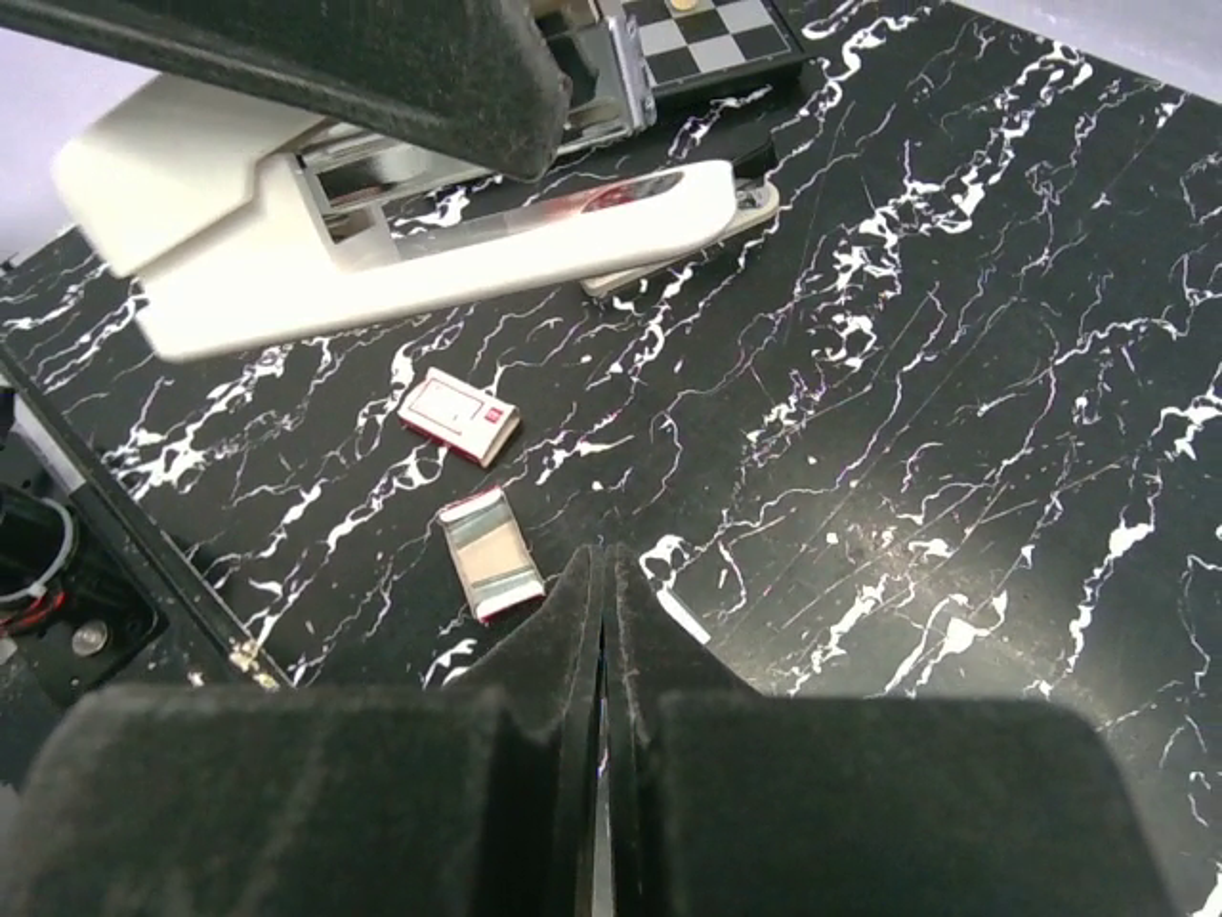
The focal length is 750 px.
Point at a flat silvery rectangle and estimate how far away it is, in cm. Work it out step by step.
Pixel: (487, 554)
Edges: (468, 500), (511, 606)
Apparent size = sqrt((511 - 468)^2 + (606 - 500)^2) = 114 px
Physical size: about 6.7 cm
Distance from the camera = focal length * physical size / apparent size = 750 * 6.7 / 114 = 44.1 cm
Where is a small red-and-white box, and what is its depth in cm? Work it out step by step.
Pixel: (459, 415)
Edges: (444, 442), (474, 388)
Apparent size = sqrt((474 - 444)^2 + (442 - 388)^2) = 62 px
Physical size: about 3.9 cm
Distance from the camera = focal length * physical size / apparent size = 750 * 3.9 / 62 = 47.2 cm
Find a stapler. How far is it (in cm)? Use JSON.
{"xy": [503, 226], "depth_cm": 11.7}
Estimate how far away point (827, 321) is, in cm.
47.8
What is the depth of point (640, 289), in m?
0.504
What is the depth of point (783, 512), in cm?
42.4
